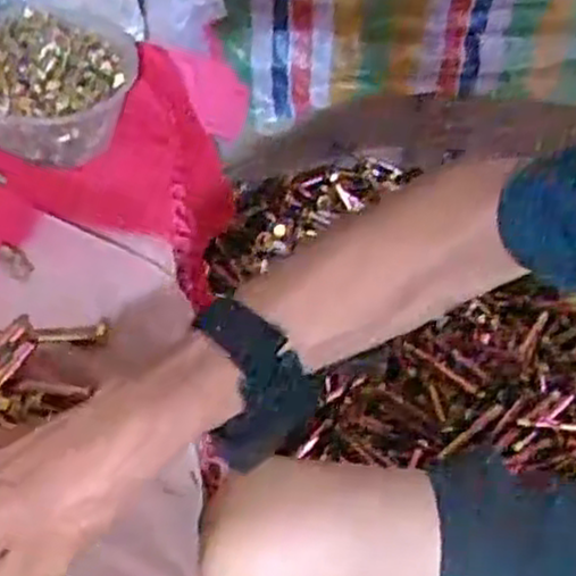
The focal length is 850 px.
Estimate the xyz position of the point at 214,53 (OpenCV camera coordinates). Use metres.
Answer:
(-0.093, -0.293, 1.061)

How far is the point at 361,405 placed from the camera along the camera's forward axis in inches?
37.90

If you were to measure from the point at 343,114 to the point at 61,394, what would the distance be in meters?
0.736

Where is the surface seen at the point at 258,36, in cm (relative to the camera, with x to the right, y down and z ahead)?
(-3.9, -33.1, 112.2)

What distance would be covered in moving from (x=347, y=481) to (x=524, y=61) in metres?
0.826

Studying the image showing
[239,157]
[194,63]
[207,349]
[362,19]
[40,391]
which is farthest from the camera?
[239,157]

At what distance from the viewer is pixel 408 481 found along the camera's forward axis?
0.534 m

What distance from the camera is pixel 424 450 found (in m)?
0.953

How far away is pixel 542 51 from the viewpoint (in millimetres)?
1172

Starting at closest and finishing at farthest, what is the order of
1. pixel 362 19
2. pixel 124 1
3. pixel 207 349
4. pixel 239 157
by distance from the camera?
pixel 207 349, pixel 124 1, pixel 362 19, pixel 239 157

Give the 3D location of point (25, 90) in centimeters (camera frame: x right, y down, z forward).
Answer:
(-21.9, -16.5, 69.7)

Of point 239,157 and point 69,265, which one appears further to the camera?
point 239,157

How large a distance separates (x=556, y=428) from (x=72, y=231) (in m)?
0.574

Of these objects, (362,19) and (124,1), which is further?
(362,19)

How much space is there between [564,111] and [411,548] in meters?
0.921

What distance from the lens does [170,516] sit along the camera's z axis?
1.813ft

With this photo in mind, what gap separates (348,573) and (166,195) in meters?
0.388

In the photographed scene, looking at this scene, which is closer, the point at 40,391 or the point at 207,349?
the point at 207,349

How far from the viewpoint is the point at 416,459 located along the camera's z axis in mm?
950

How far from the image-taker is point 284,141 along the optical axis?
1247mm

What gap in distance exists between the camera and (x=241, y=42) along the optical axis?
1110 millimetres

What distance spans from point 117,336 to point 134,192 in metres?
0.180

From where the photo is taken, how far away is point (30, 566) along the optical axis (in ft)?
1.475
